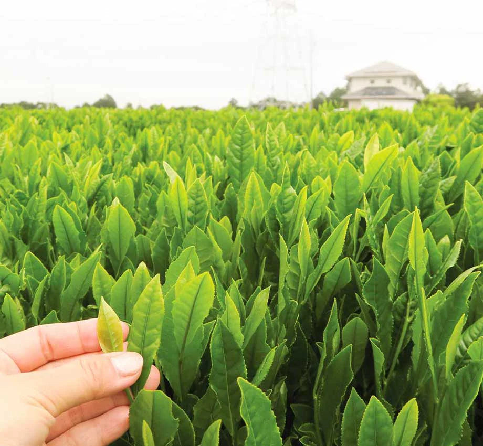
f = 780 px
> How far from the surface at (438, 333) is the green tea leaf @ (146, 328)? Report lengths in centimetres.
17.9 centimetres.
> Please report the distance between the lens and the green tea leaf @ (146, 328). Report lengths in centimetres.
44.7 centimetres.
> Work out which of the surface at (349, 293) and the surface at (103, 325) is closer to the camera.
The surface at (103, 325).
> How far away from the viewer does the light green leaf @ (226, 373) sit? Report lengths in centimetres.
44.9 centimetres.
